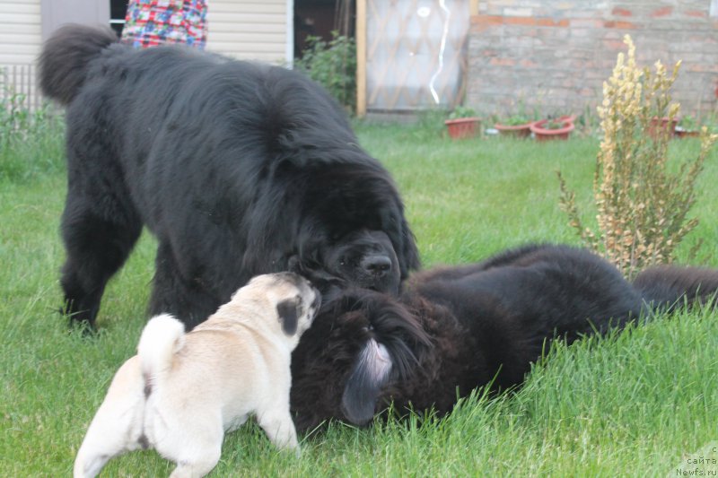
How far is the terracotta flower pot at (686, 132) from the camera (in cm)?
939.1
